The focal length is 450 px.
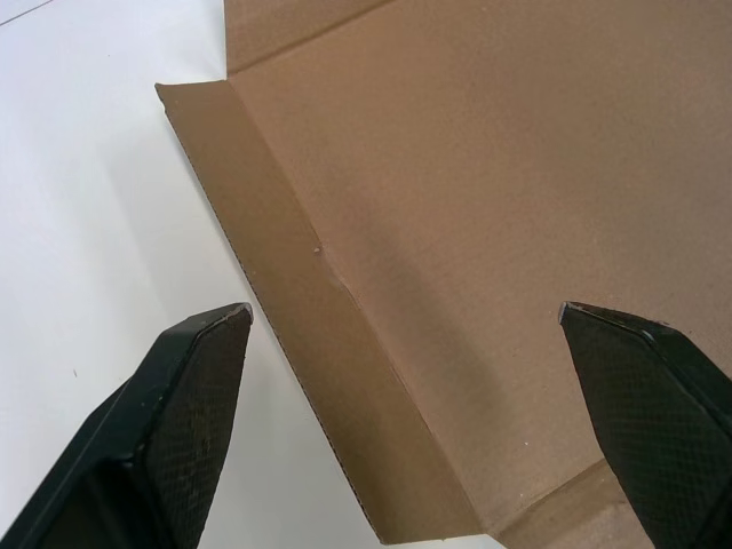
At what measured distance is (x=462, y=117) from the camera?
19.4 cm

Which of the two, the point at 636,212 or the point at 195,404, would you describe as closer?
the point at 195,404

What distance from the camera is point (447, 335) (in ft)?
0.54

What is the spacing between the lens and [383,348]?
16.4 cm

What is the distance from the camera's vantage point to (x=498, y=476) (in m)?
0.15

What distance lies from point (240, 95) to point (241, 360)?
15.6 cm

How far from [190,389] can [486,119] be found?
0.557 feet

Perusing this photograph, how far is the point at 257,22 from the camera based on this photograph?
0.20m

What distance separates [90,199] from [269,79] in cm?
9.5

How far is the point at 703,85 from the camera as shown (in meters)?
0.19

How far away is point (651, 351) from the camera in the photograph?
7.1 cm

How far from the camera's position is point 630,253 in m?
0.17

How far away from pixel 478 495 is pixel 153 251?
151 mm

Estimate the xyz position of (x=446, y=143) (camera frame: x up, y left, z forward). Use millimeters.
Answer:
(57, -33, 190)

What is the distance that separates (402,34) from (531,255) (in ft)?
0.40

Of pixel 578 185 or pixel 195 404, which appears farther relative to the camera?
pixel 578 185

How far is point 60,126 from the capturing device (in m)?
0.21

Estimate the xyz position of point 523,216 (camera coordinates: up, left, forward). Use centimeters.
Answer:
(2.4, -6.0, 17.7)

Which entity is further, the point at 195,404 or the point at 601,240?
the point at 601,240

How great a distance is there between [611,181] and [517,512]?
12.9cm

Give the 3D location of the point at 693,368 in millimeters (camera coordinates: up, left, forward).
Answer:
(-13, -47, 65)
